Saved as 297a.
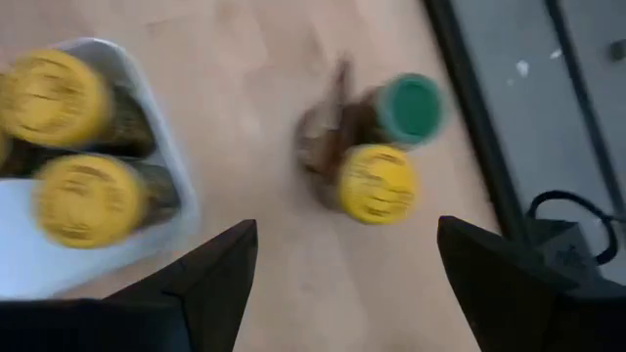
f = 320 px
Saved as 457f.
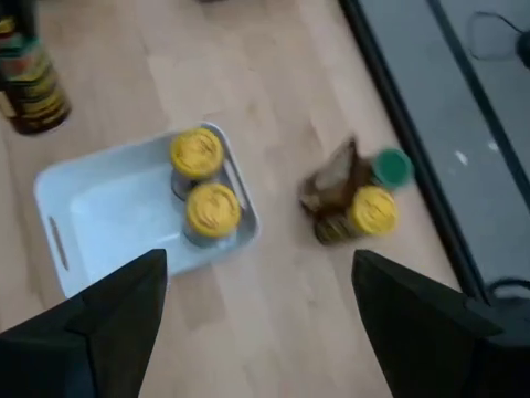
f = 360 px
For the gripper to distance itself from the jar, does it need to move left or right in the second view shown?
left
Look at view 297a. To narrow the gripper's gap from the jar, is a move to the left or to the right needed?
left
